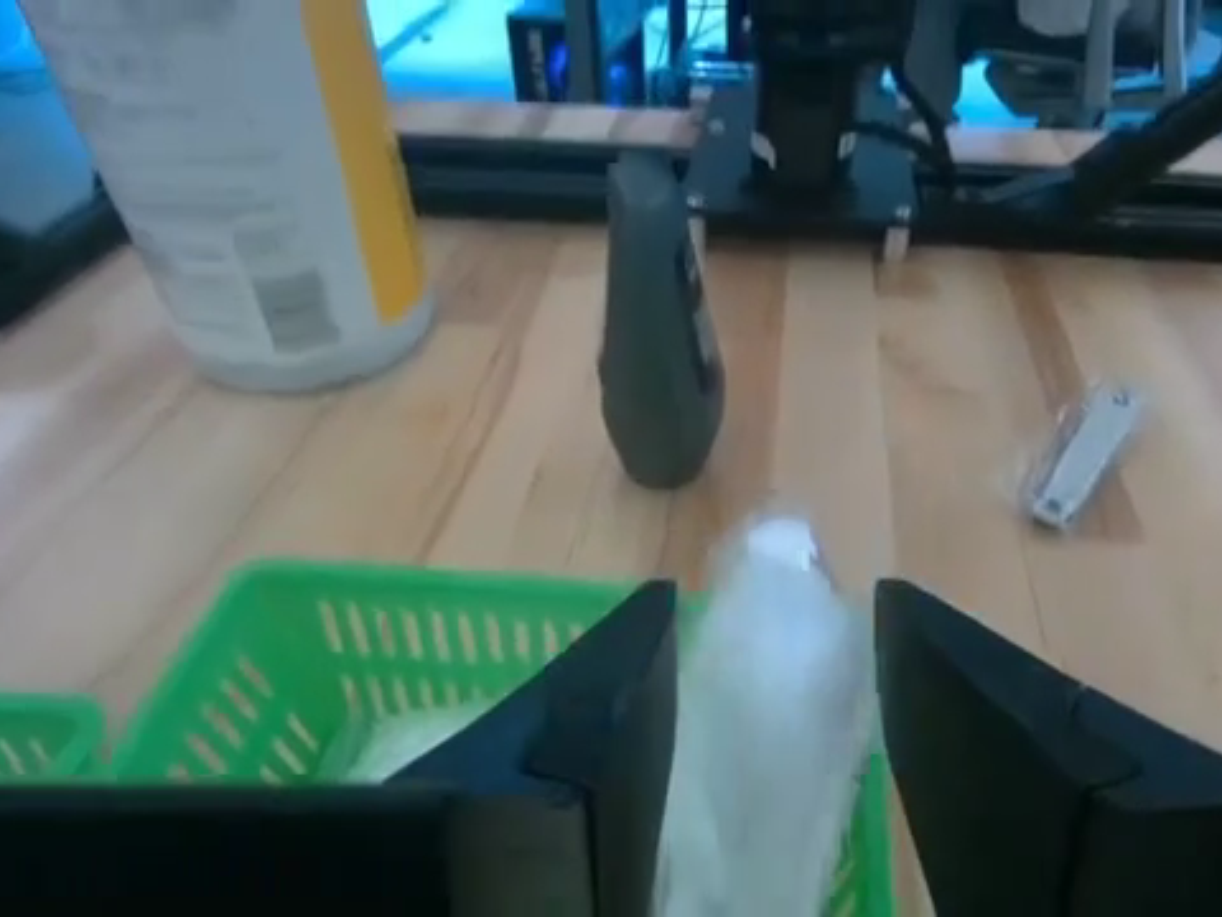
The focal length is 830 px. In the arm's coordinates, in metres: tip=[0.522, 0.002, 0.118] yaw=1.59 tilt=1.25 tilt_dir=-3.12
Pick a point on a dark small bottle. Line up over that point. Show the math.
Dark small bottle: pixel (660, 347)
Spot straight below the gripper: (777, 776)
Error right in the image ≈ -0.028 m
Error up in the image ≈ 0.156 m
Image right, in the arm's axes = (cos(yaw), sin(yaw)) = (cos(1.59), sin(1.59)) = (-0.019, 1.000)
Image up, in the arm's axes = (-sin(yaw), cos(yaw)) = (-1.000, -0.019)
Move = error right · image right + error up · image up = -0.028 · (-0.019, 1.000) + 0.156 · (-1.000, -0.019) = (-0.155, -0.031) m
Goal = tip + move = (0.522, 0.002) + (-0.155, -0.031) = (0.367, -0.029) m
Distance to move = √((-0.155)² + (-0.031)²) = 0.158 m
Lined up to begin with (within 0.02 m)? 0.158 ≥ 0.02, so no
